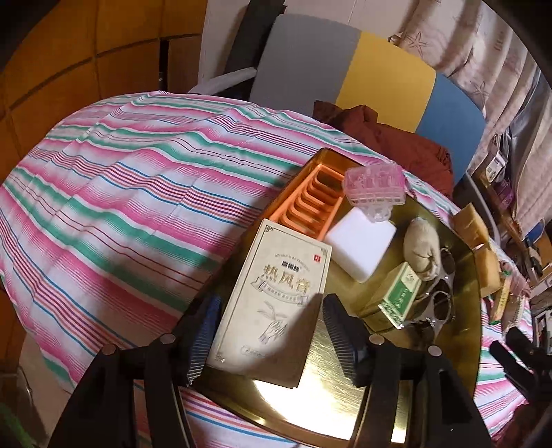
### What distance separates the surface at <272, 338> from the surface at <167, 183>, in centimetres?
Approx. 21.1 cm.

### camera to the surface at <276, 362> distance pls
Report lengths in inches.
Approx. 3.8 in.

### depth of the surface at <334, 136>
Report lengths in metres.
Approx. 0.373 m.

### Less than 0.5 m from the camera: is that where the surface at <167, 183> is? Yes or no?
Yes.

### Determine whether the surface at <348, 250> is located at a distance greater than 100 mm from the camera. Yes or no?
Yes.

